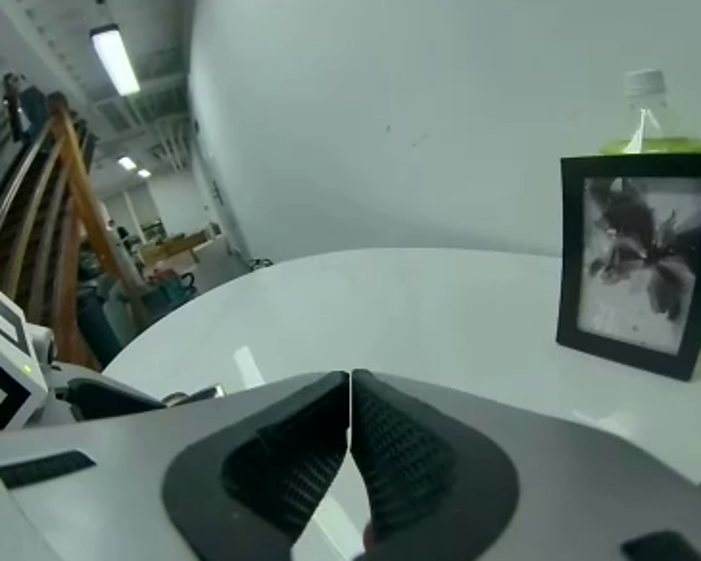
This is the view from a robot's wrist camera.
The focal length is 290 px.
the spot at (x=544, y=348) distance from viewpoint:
22.6 centimetres
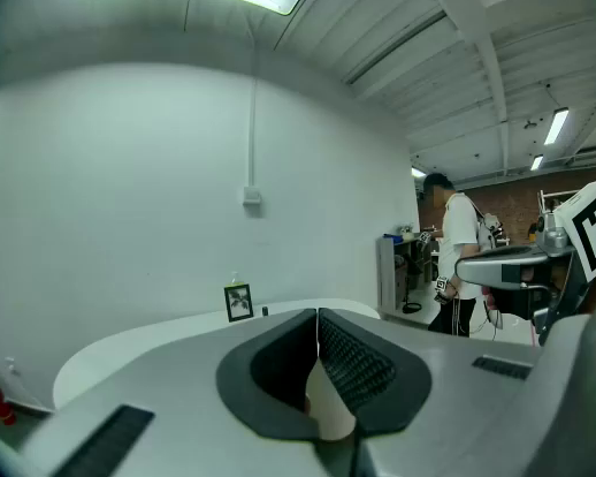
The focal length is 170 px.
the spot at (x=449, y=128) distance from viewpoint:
182.3 centimetres
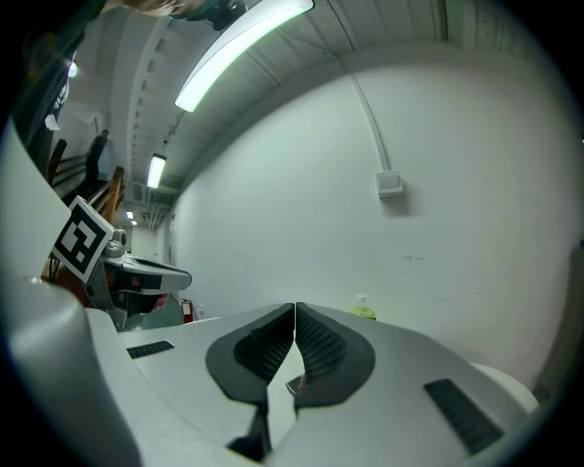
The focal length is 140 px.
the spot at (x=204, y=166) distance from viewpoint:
164.6 centimetres
